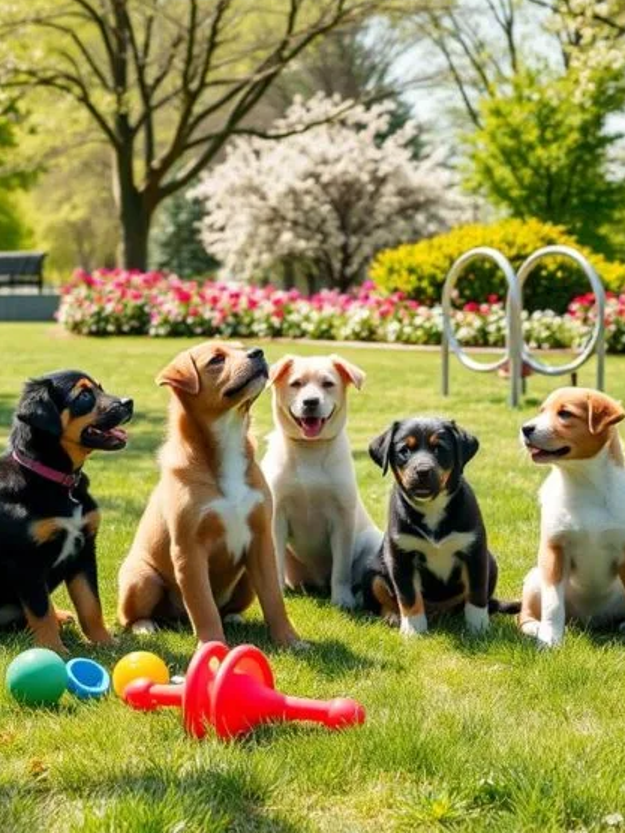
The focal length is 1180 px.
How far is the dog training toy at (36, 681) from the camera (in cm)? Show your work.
Endpoints: (5, 677), (68, 677)
True size ≈ 20.2 cm
Size in pixels = 68 - 5 = 63 px
Depth = focal length × true size / size in pixels = 1180 × 20.2 / 63 = 378.3 cm
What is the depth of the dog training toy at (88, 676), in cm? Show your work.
Endpoints: (66, 677), (111, 677)
True size ≈ 15.0 cm
Size in pixels = 111 - 66 = 45 px
Depth = focal length × true size / size in pixels = 1180 × 15.0 / 45 = 393.3 cm
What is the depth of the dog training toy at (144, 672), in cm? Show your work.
Endpoints: (111, 679), (167, 664)
True size ≈ 18.7 cm
Size in pixels = √((167 - 111)² + (679 - 664)²) = 58 px
Depth = focal length × true size / size in pixels = 1180 × 18.7 / 58 = 380.4 cm
